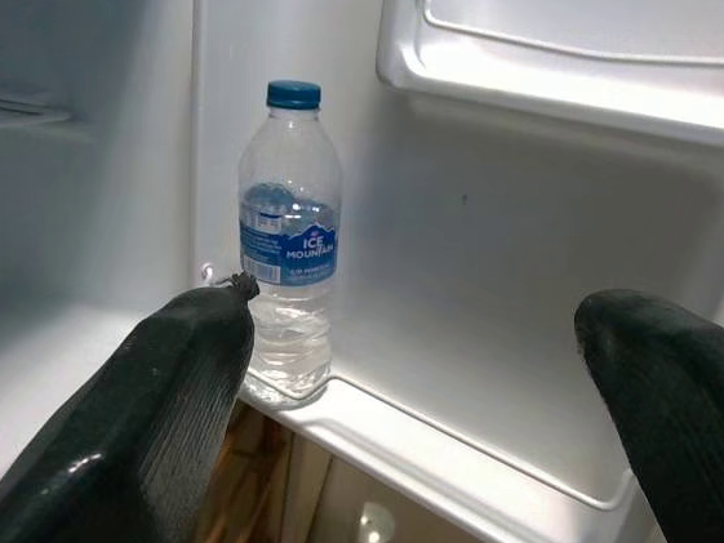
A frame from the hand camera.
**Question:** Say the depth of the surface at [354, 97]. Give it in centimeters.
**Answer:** 35.1 cm.

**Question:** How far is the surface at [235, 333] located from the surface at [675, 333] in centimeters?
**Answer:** 6.7 cm.

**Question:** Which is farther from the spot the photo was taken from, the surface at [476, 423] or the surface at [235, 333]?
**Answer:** The surface at [476, 423].

